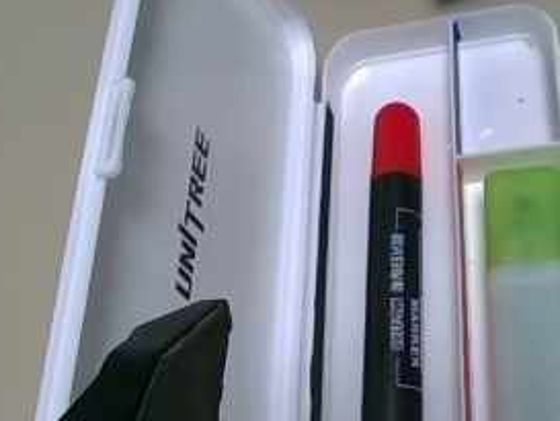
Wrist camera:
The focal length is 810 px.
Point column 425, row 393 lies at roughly 24 cm from the camera.
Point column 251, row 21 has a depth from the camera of 28 cm.
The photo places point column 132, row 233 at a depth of 21 cm.
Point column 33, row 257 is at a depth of 32 cm.
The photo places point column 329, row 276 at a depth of 27 cm.
